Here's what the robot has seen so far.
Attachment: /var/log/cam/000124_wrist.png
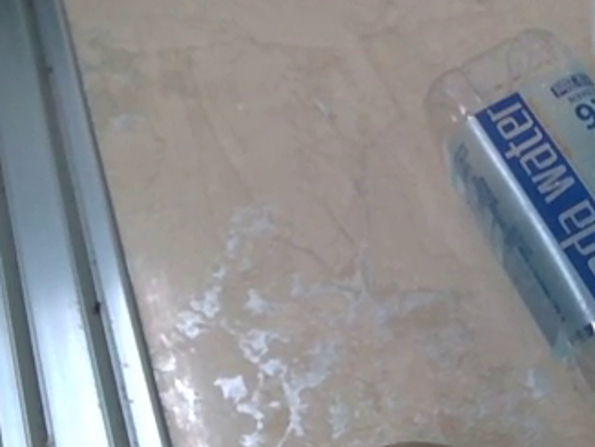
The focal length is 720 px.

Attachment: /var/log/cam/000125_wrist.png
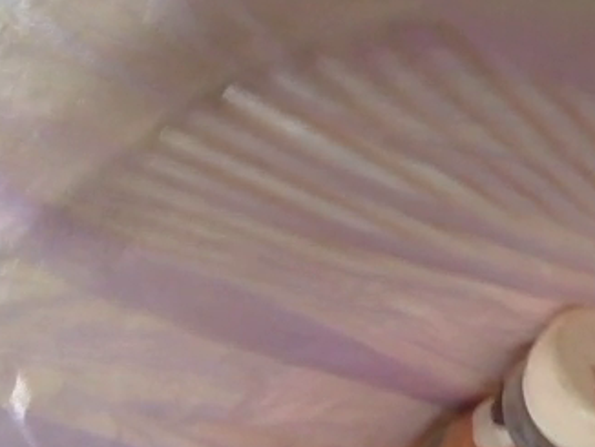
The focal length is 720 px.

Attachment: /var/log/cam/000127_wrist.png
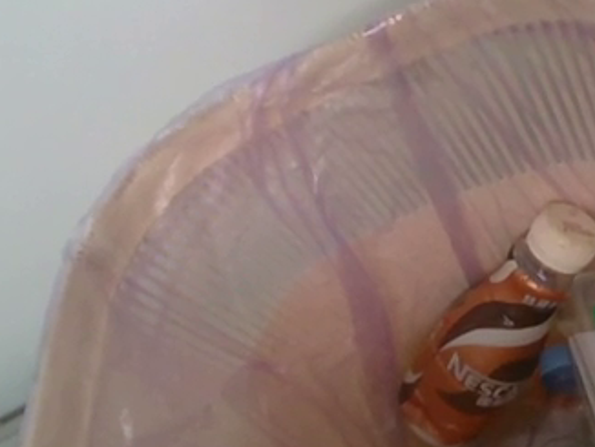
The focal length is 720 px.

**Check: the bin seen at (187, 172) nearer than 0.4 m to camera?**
yes

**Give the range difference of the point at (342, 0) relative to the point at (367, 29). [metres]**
The point at (342, 0) sits 0.264 m further back.

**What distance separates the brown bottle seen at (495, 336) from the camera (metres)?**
Maybe 0.347 m.

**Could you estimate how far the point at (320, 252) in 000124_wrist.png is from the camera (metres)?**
0.283 m.

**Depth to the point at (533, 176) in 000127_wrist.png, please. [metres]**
The depth is 0.314 m.

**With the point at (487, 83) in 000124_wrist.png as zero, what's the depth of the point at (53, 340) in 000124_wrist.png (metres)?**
By about 0.063 m.

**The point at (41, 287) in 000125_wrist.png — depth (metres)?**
It's roughly 0.114 m from the lens.

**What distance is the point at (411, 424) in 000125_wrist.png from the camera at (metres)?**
Close to 0.213 m.

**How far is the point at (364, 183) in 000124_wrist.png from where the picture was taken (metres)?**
Its depth is about 0.290 m.

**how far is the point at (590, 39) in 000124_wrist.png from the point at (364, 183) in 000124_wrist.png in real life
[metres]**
The distance is about 0.115 m.

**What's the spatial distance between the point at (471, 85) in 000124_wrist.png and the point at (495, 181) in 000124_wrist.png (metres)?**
~0.035 m

